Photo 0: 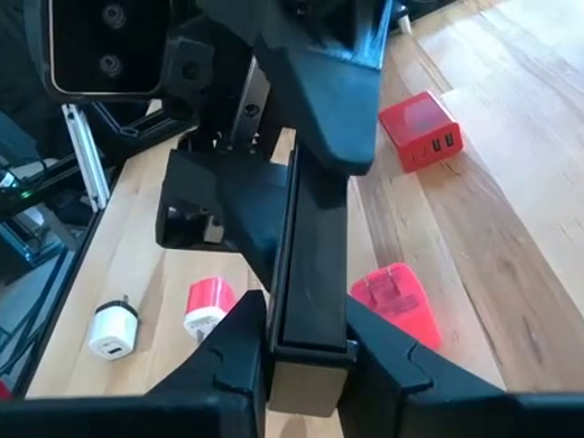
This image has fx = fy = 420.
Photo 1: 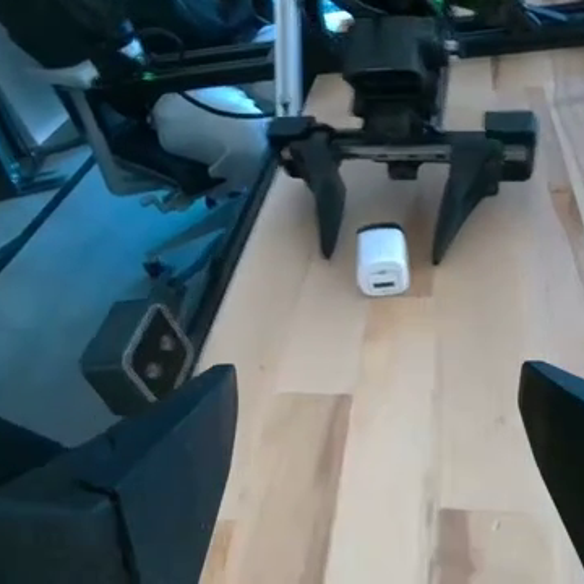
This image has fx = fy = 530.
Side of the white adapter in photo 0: left.
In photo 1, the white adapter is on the right.
